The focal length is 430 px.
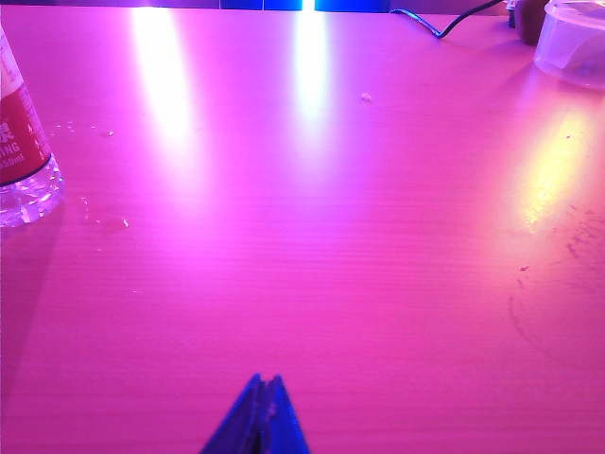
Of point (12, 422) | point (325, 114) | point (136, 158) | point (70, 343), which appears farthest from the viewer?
point (325, 114)

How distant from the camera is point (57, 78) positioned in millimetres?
520

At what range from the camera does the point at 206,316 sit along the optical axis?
0.25 metres

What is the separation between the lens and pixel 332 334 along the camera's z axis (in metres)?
0.24

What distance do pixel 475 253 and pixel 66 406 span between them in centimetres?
25.2

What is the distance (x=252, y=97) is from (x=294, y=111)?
0.06m

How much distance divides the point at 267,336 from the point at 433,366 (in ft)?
0.29

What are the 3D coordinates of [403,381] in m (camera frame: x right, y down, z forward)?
(0.048, 0.079, 0.218)

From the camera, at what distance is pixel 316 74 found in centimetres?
53.9

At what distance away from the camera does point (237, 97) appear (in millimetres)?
482

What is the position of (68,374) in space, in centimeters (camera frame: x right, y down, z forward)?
(-12.1, 7.5, 21.8)

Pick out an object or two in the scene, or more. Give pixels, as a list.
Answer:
- clear container (572, 43)

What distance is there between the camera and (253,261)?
0.28 meters

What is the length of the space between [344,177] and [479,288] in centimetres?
14.5

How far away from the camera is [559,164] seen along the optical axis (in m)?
0.38

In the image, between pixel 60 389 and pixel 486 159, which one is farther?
pixel 486 159

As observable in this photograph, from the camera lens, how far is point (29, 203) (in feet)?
0.98
